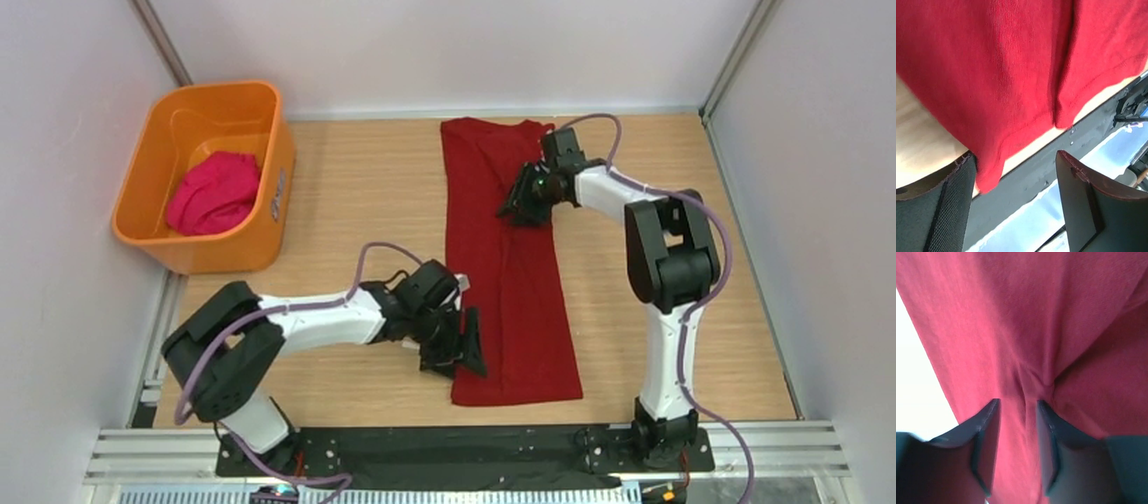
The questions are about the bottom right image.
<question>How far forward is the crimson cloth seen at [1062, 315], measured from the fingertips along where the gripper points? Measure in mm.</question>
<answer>14 millimeters.</answer>
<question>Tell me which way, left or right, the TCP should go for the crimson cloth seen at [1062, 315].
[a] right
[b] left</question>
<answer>[a] right</answer>
